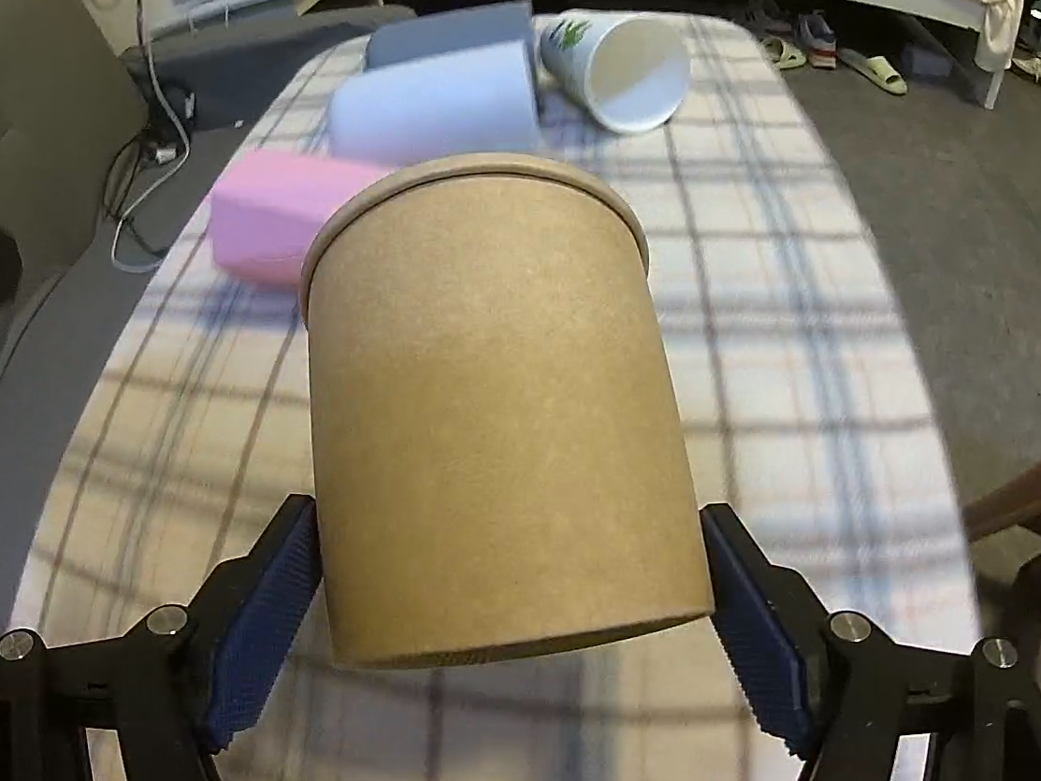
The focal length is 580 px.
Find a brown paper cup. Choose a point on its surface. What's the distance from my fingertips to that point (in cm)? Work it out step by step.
Where the fingertips would meet: pixel (514, 511), depth ≈ 12.9 cm
Brown paper cup: pixel (502, 477), depth ≈ 8.7 cm
Ahead = object depth - fingertip depth = 8.7 - 12.9 = -4.2 cm
Right of the fingertips ≈ -0.2 cm
Down from the fingertips ≈ -1.7 cm
Distance = √(ahead² + right² + down²) = √((-4.2)² + (-0.2)² + (-1.7)²) = 4.5 cm
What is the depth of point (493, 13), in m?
0.30
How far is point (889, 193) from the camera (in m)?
1.01
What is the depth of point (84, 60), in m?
0.67
